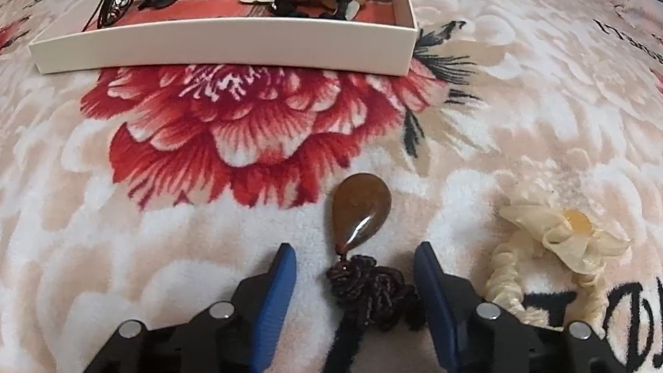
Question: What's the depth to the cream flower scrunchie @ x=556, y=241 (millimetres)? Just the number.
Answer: 104

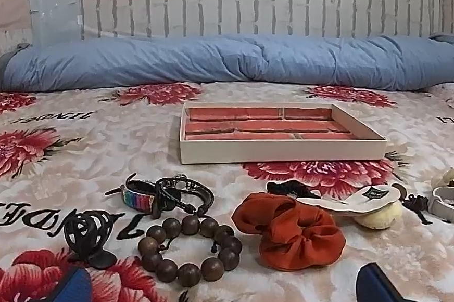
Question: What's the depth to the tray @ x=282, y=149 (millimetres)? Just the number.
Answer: 463

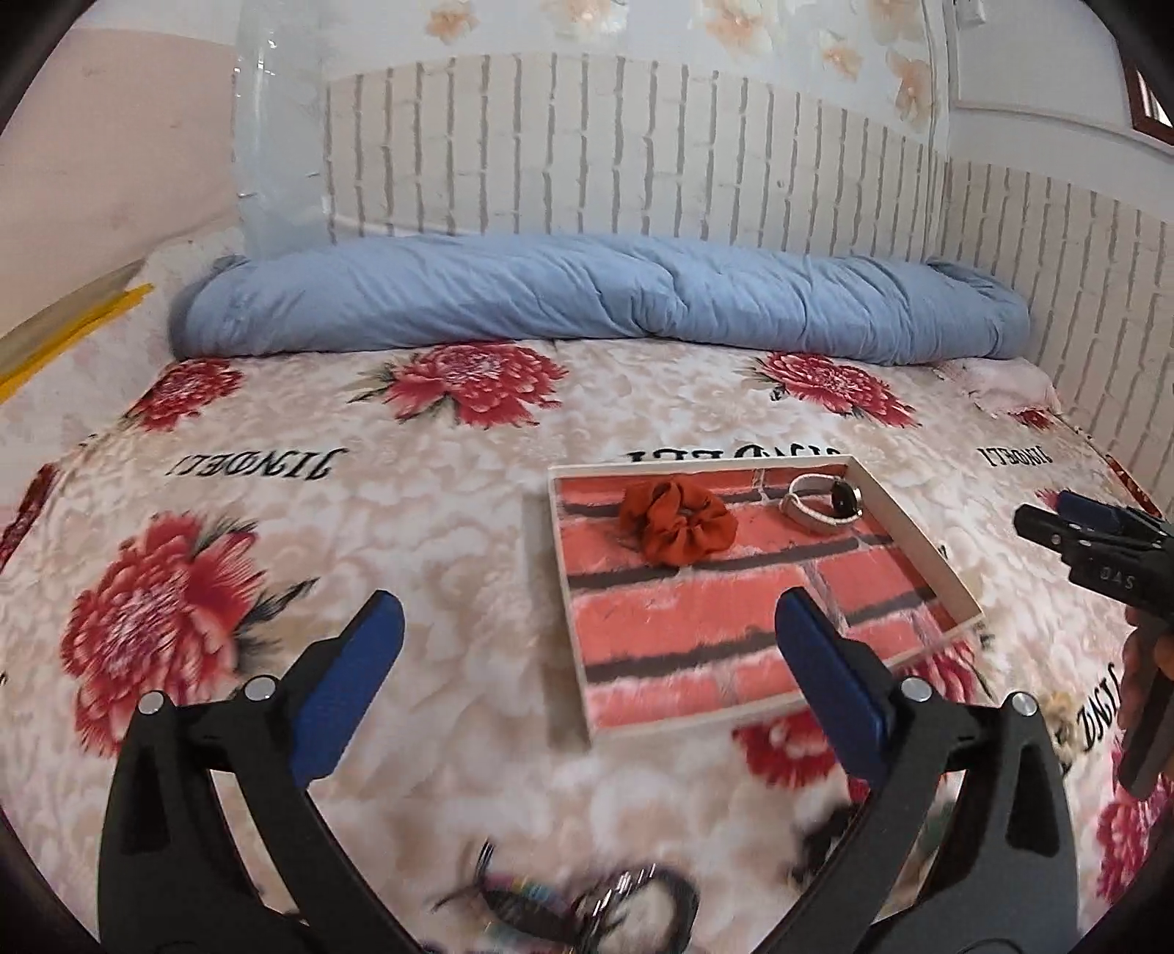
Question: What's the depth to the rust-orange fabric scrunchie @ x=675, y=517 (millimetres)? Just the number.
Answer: 344

